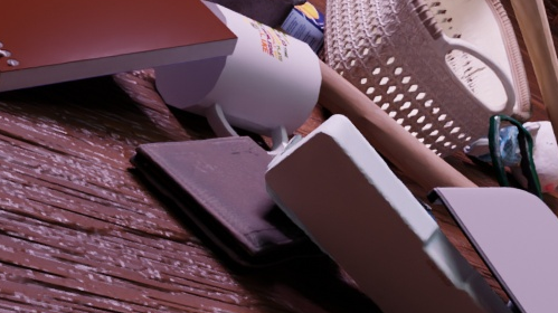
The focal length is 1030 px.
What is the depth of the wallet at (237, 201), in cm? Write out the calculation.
Edges: (136, 149), (318, 253)
Actual size ~ 12.7 cm
Apparent size = sqrt((318 - 136)**2 + (253 - 149)**2) = 210 px
Depth = focal length * actual size / apparent size = 1030 * 12.7 / 210 = 62.3 cm
